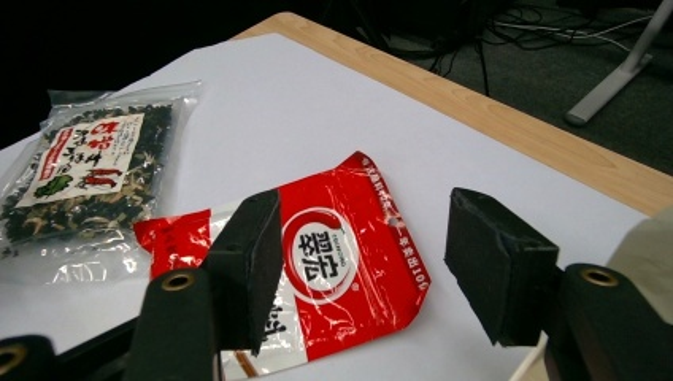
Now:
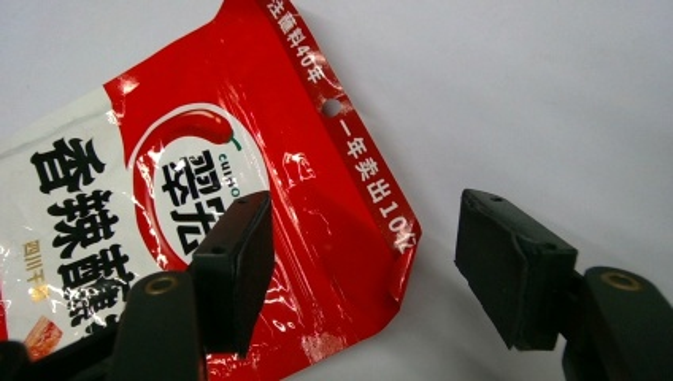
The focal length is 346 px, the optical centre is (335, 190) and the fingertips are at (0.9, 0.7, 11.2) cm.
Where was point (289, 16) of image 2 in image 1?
[376, 175]
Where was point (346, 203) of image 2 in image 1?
[396, 267]
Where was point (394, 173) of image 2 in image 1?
[421, 256]
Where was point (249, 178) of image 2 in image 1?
[348, 248]
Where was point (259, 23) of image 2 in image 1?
[360, 175]
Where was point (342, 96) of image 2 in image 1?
[399, 217]
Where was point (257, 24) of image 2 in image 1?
[359, 175]
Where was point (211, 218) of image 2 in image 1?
[326, 264]
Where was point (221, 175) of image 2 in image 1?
[333, 244]
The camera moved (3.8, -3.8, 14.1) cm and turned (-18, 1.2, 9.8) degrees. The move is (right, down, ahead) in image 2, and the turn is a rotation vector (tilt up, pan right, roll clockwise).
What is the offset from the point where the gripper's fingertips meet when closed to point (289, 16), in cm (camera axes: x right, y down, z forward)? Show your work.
Match in image 1: (376, 175)
Lens distortion: small
Without the rotation = (376, 175) rotated by (18, -1.2, -9.8) degrees = (358, 55)
Parallax in x = 358 - 289 = 69 px
Pixels from centre = 358 - 335 = 23 px
Depth = (focal length * move right - pixels from centre * move ahead) / parallax = (346 * 3.8 - 23 * 14.1) / 69 = (1314.8 - 324.3) / 69 = 990.5 / 69 = 14.4 cm
Right of the camera = (x - centre x) * depth / focal length = (289 - 335) * 14.4 / 346 = -1.9 cm
Down from the camera = (y - centre y) * depth / focal length = (16 - 190) * 14.4 / 346 = -7.2 cm
Offset = (right, down, depth) - fingertips = (-1.9, -7.2, 14.4) - (0.9, 0.7, 11.2) = (-2.8, -7.9, 3.2) cm
Between the fingers? no
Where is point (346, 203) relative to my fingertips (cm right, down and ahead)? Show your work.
Match in image 1: (396, 267)
Lens distortion: small
Without the rotation = (396, 267) rotated by (18, -1.2, -9.8) degrees = (390, 147)
Parallax in y = 147 - 203 = -56 px
Pixels from centre = 147 - 190 = -43 px
Depth = (focal length * move down - pixels from centre * move ahead) / parallax = (346 * (-3.8) - (-43) * 14.1) / (-56) = (-1314.8 - (-606.3)) / (-56) = -708.5 / (-56) = 12.7 cm
Right of the camera = (x - centre x) * depth / focal length = (346 - 335) * 12.7 / 346 = 0.4 cm
Down from the camera = (y - centre y) * depth / focal length = (203 - 190) * 12.7 / 346 = 0.5 cm
Offset = (right, down, depth) - fingertips = (0.4, 0.5, 12.7) - (0.9, 0.7, 11.2) = (-0.5, -0.2, 1.5) cm
Between the fingers? maybe
